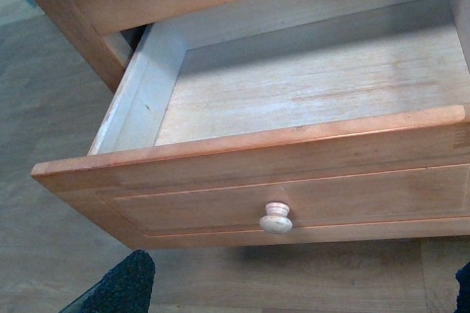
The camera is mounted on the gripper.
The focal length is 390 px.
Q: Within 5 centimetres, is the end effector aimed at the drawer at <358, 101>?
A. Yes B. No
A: B.
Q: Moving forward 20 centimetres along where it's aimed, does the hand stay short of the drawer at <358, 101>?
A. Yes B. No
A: A.
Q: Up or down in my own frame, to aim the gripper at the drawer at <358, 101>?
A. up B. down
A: B.
